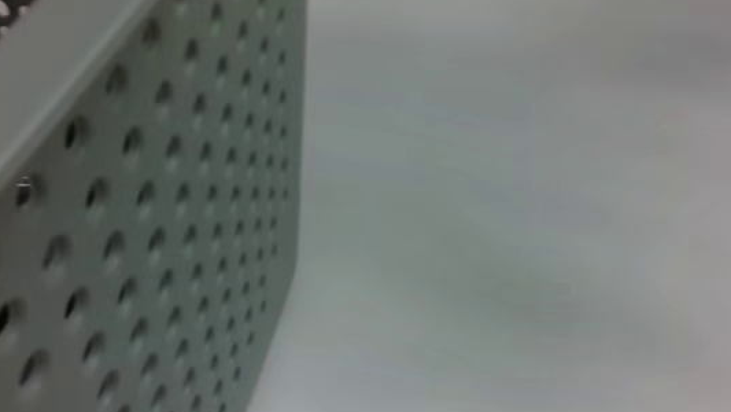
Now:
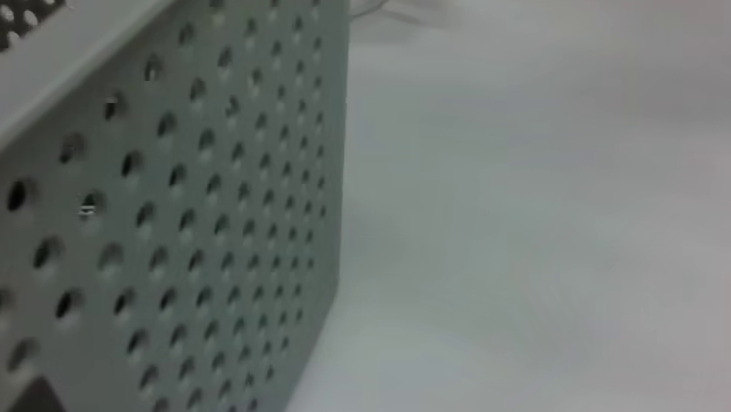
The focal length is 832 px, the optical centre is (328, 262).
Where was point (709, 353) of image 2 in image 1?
[673, 315]
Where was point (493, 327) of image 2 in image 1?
[456, 298]
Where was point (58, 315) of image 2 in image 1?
[21, 384]
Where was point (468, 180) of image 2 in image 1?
[420, 138]
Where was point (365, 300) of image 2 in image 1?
[322, 274]
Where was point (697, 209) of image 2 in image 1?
[652, 162]
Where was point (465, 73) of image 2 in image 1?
[409, 19]
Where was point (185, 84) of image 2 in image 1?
[151, 90]
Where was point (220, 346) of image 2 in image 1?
[189, 363]
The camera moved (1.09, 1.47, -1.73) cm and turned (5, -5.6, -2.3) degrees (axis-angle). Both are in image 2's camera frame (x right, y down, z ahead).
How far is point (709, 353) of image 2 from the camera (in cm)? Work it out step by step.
Same point in image 1: (673, 315)
Lens distortion: small
Corrected for the turn = (673, 315) rotated by (-5, 5.6, 2.3) degrees = (773, 409)
Parallax in x = 773 − 709 = 64 px
Pixels from centre = 773 − 328 = 445 px
Depth = (focal length × move right − pixels from centre × move ahead) / parallax = (832 × 1.09 − 445 × (-1.73)) / 64 = (906.88 − (-769.85)) / 64 = 1676.73 / 64 = 26.2 cm
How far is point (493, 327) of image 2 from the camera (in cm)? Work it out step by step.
Same point in image 1: (456, 298)
Lens distortion: small
Corrected for the turn = (456, 298) rotated by (-5, 5.6, 2.3) degrees = (539, 380)
Parallax in y = 380 − 327 = 53 px
Pixels from centre = 380 − 262 = 118 px
Depth = (focal length × move down − pixels from centre × move ahead) / parallax = (832 × 1.47 − 118 × (-1.73)) / 53 = (1223.04 − (-204.14)) / 53 = 1427.18 / 53 = 26.9 cm
